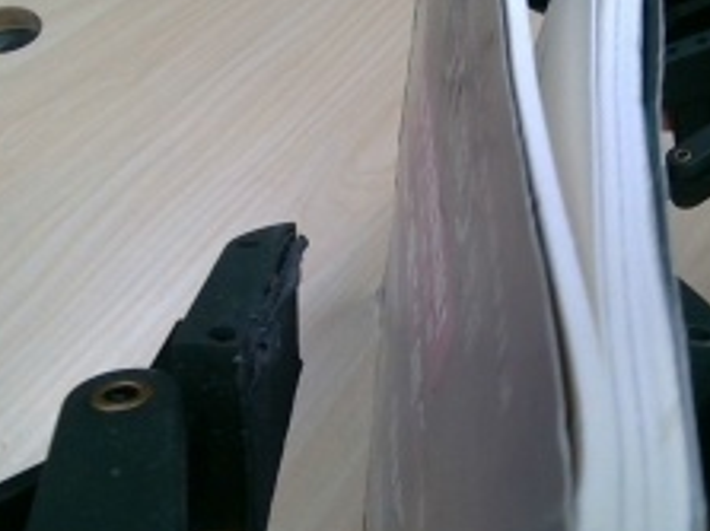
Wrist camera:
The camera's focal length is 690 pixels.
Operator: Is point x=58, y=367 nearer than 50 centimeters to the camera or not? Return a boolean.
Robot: True
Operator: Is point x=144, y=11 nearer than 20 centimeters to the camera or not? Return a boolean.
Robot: False
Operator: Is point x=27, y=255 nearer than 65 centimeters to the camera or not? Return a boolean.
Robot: True
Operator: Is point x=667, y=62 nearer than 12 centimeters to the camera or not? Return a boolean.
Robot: False
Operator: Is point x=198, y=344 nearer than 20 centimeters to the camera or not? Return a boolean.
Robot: True
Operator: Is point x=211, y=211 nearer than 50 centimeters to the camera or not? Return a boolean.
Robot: True
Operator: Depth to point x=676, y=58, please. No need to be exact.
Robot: 24 centimeters
